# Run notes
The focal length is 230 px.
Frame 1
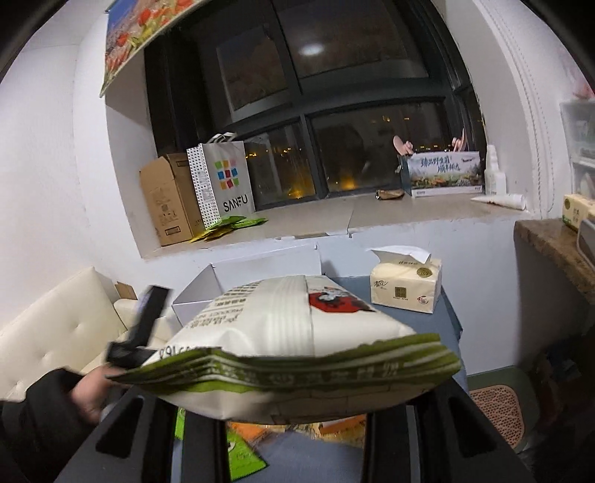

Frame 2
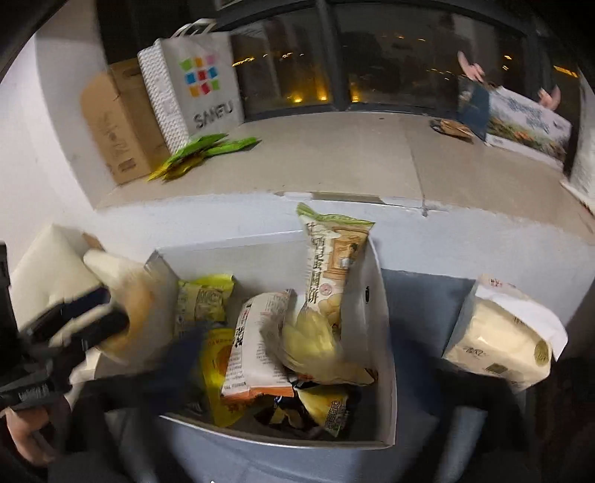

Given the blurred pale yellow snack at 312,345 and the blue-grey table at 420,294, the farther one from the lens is the blue-grey table.
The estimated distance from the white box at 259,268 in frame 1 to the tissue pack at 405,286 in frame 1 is 34.0cm.
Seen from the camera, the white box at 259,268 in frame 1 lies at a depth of 56.2cm.
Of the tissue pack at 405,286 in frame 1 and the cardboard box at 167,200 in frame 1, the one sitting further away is the cardboard box.
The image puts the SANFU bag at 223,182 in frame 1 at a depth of 97.3cm.
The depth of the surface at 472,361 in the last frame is 17.2cm.
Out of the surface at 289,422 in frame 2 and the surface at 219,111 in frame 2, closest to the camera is the surface at 289,422 in frame 2.
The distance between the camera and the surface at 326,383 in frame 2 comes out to 17.7cm.
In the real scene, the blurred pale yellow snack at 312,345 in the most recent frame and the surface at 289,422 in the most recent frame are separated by 7.8cm, point to point.
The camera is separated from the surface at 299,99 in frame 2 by 65.9cm.
